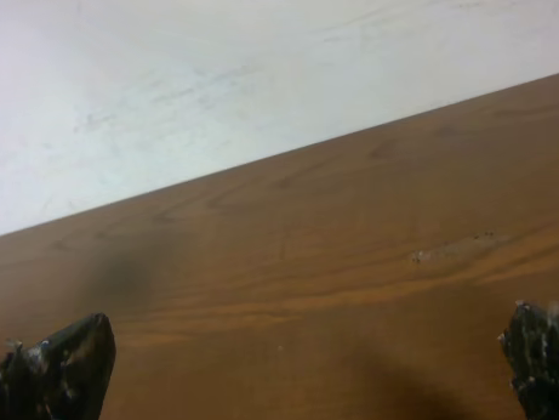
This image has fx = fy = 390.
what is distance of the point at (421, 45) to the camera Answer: 51.5 centimetres
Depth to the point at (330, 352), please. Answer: 28.7 centimetres
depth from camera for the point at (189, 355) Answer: 33.7 centimetres
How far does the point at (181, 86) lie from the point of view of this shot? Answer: 59.0 centimetres
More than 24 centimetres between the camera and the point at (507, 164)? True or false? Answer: true
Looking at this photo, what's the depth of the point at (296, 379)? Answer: 28.0 centimetres
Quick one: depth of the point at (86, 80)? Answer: 60.3 centimetres
